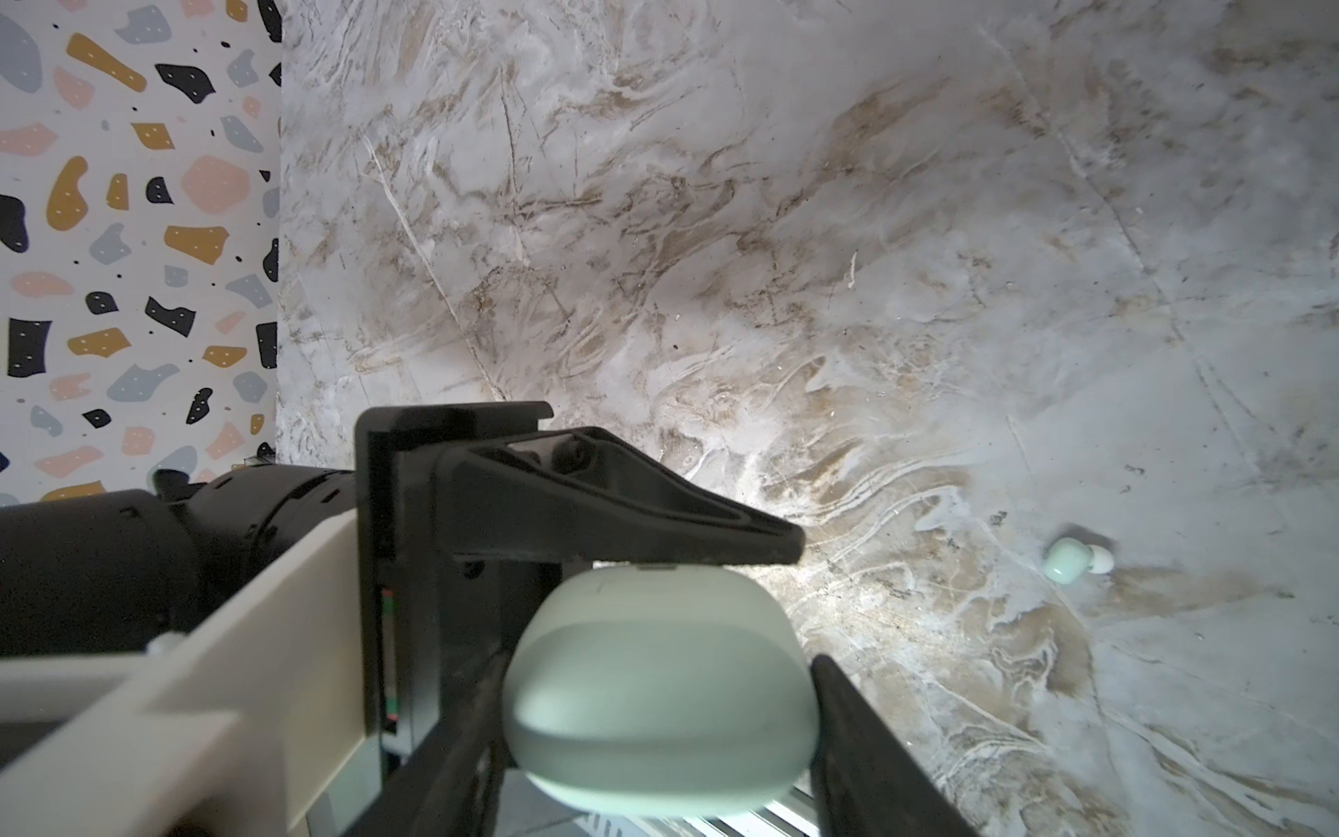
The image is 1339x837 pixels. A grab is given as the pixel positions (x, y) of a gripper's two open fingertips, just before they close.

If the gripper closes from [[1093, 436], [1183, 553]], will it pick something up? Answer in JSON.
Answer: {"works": false, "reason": "misses"}

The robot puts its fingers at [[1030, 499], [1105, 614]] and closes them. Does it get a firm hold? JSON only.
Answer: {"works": true}

